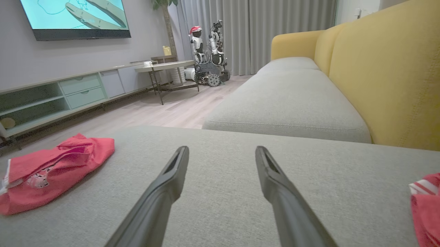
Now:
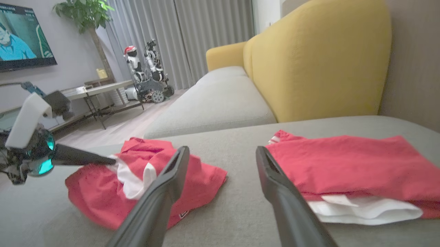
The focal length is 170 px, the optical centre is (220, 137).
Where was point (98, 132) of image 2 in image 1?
[156, 106]
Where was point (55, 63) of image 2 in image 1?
[129, 36]
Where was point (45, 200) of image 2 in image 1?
[106, 183]
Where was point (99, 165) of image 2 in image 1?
hidden
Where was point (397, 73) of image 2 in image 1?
out of view
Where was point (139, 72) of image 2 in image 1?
[200, 54]
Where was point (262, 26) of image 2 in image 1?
[347, 14]
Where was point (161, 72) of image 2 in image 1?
[221, 55]
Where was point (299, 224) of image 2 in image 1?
on the gripper
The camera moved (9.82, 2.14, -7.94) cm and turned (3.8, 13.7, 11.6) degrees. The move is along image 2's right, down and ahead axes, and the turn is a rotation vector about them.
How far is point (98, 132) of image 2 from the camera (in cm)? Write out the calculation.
Match in image 1: (156, 106)
Lens distortion: small
With the camera's turn undone = (156, 106) rotated by (-3.8, -13.7, -11.6) degrees = (100, 134)
Shift in x = 100 - 98 = 2 px, too small to triangulate
Estimated depth: about 194.5 cm
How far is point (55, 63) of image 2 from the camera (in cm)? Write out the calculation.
Match in image 1: (129, 36)
Lens distortion: too large to triangulate
Estimated depth: about 225.1 cm
